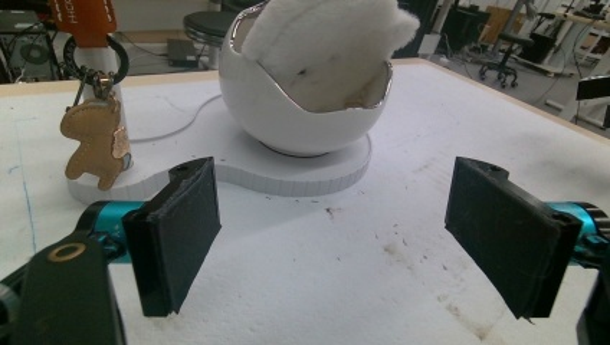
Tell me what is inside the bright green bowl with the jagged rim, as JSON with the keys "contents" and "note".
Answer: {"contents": "something white and fluffy", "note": "the bowl with the jagged rim is white, not green"}
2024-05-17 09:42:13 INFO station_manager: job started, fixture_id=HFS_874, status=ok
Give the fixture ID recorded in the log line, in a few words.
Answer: Fixture ID HFS_874
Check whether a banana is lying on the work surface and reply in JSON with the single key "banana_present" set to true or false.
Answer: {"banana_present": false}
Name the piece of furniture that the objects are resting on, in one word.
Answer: Table
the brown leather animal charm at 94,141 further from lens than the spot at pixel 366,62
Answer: no
